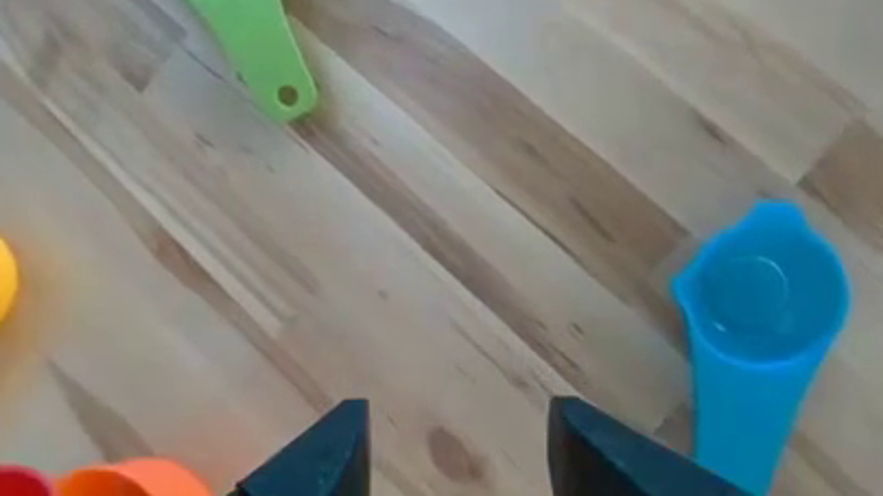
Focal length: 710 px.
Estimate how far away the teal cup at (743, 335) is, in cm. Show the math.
Real size ≈ 5.9 cm
Opposite edges: (679, 307), (818, 369)
Size in the image = √((818 - 679)² + (369 - 307)²) = 152 px
Distance = focal length · real size / size in the image = 710 · 5.9 / 152 = 27.6 cm
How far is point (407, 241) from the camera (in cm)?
35.6
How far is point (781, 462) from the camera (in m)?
0.311
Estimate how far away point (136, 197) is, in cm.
39.6
